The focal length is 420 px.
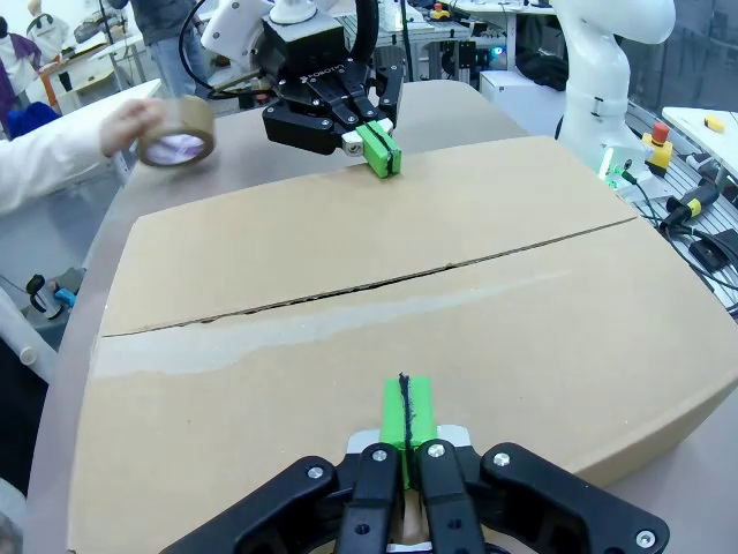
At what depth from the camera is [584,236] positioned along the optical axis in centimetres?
21.5

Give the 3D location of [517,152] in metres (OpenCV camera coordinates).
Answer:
(0.117, -0.101, 0.301)

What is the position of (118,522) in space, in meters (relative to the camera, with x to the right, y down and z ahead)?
(-0.096, 0.092, 0.122)

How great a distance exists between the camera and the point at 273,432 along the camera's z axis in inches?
5.95

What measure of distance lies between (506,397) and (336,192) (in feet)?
0.593

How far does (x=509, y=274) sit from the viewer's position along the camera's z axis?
202 millimetres

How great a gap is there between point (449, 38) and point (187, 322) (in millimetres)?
2066

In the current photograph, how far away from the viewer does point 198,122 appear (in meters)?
0.487

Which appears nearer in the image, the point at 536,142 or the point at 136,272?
the point at 136,272

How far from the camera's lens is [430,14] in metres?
1.909

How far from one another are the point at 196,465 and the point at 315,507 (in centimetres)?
7.7

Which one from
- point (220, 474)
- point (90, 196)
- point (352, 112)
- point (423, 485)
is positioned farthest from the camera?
point (90, 196)

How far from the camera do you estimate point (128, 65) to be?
8.517 feet

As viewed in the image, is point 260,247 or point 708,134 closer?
point 260,247

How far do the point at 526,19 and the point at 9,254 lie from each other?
3636mm

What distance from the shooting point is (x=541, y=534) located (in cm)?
8.1

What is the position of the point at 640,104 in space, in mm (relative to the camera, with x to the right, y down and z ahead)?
(2318, -1509, 2785)

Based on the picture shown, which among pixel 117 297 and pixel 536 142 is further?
pixel 536 142

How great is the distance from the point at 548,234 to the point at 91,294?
0.434 meters

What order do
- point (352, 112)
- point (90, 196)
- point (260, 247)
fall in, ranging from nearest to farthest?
point (260, 247)
point (352, 112)
point (90, 196)

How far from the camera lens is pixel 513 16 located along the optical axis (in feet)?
6.035

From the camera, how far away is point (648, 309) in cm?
17.4

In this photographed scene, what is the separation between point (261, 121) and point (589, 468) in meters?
0.666
